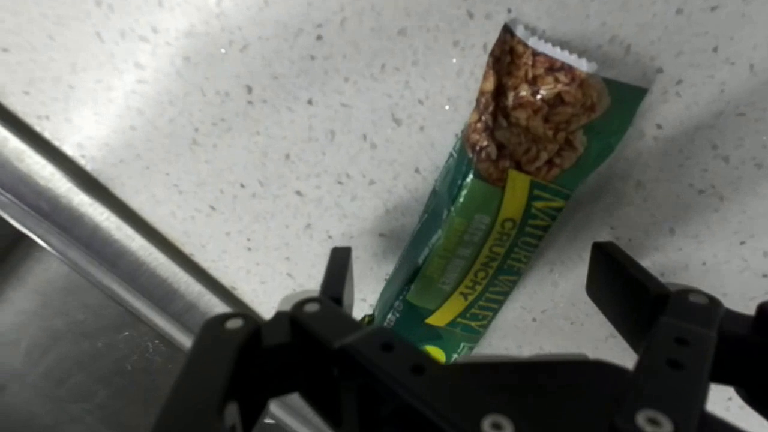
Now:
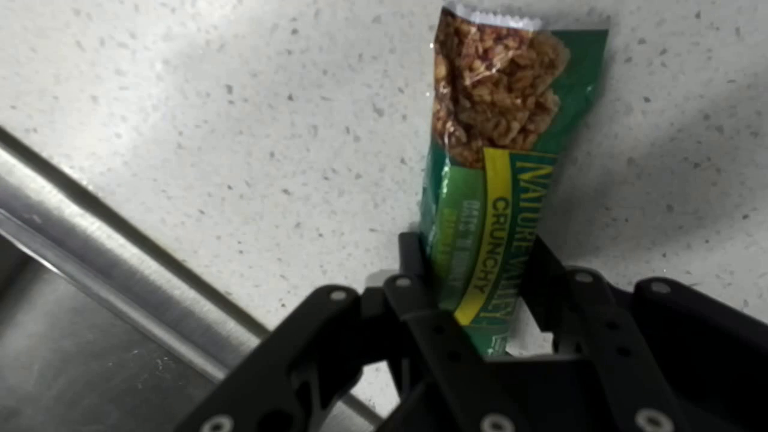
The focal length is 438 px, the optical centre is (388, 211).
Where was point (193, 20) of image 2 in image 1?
[217, 19]
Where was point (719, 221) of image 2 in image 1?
[717, 245]
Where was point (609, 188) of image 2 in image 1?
[615, 208]
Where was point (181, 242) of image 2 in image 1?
[190, 236]
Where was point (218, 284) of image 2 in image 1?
[223, 279]
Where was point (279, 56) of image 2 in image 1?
[302, 61]
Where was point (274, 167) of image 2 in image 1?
[289, 168]
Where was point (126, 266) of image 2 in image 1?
[133, 256]
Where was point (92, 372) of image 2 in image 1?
[81, 351]
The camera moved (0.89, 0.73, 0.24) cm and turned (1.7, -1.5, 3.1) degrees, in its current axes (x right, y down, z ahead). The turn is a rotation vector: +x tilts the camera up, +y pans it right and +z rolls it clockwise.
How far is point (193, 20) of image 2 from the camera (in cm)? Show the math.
In image 1: (217, 19)
Lens distortion: small
Corrected for the turn = (217, 19) rotated by (-1.7, 1.5, -3.1) degrees = (223, 45)
Shift in x = 223 - 193 = 30 px
Pixels from centre = 223 - 388 = -165 px
Depth = (focal length * move right - pixels from centre * move ahead) / shift = (438 * 0.89 - (-165) * 0.24) / 30 = (389.82 - (-39.6)) / 30 = 429.42 / 30 = 14.3 cm
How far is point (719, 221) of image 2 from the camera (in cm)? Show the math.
In image 1: (717, 245)
Lens distortion: small
Corrected for the turn = (717, 245) rotated by (-1.7, 1.5, -3.1) degrees = (738, 240)
Shift in x = 738 - 719 = 19 px
Pixels from centre = 738 - 388 = 350 px
Depth = (focal length * move right - pixels from centre * move ahead) / shift = (438 * 0.89 - 350 * 0.24) / 19 = (389.82 - 84) / 19 = 305.82 / 19 = 16.1 cm
